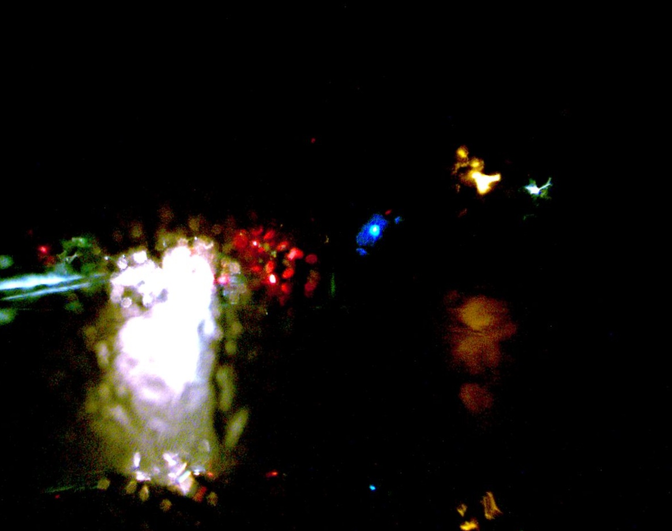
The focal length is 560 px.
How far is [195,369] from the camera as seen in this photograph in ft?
23.7

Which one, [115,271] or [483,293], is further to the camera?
[483,293]

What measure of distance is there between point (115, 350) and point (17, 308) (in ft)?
27.1

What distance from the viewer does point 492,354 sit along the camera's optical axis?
8648 millimetres

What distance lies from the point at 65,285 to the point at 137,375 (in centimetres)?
2050

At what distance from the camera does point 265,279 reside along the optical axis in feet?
40.7

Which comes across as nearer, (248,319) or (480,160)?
(248,319)

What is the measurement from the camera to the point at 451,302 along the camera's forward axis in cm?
1808

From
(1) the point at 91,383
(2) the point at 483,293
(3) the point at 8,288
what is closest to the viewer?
(1) the point at 91,383

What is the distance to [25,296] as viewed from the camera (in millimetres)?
19418

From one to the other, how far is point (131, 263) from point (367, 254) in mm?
30327

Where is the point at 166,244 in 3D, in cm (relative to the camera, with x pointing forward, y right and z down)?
(2055, -643, -77)

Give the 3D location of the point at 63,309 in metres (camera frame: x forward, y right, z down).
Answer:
(14.92, -7.77, 1.27)

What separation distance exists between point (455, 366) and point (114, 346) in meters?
5.34

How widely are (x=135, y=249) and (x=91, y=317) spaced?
730 centimetres

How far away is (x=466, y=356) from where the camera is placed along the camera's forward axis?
8506 millimetres

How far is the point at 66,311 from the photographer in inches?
553

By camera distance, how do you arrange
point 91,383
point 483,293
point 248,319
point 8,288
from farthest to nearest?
1. point 483,293
2. point 8,288
3. point 248,319
4. point 91,383

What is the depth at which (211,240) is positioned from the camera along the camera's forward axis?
12147 millimetres

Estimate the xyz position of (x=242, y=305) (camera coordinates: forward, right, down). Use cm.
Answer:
(1228, -209, 88)

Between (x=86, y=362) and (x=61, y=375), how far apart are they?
0.80 metres

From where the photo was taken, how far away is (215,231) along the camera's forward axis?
40.0 feet
